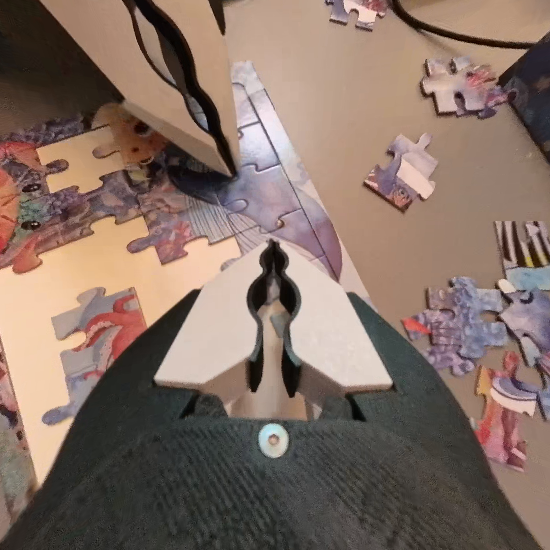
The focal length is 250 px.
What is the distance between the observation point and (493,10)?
0.647 feet

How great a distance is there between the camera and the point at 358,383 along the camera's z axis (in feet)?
0.214

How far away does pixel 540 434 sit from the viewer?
0.149 metres

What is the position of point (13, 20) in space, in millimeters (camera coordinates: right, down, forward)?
(-92, -90, 86)

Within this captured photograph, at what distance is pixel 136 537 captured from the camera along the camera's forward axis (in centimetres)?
4.0

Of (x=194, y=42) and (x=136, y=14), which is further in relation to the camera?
(x=136, y=14)

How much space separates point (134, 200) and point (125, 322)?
2.94 inches

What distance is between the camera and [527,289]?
16.2 cm

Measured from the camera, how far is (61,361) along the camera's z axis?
14.1cm

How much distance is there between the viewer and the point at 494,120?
18.1 cm

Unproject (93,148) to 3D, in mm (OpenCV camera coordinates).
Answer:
(-118, -82, 160)

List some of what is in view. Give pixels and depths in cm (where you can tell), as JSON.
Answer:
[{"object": "black cable", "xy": [448, 34]}, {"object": "whale", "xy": [267, 199], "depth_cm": 16.2}]

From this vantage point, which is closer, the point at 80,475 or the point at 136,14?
the point at 80,475

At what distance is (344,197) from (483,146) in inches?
4.36

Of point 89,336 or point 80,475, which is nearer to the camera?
point 80,475

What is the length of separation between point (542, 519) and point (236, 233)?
9.09 inches

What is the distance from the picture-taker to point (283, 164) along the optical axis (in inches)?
6.56

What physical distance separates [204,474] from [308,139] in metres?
0.183
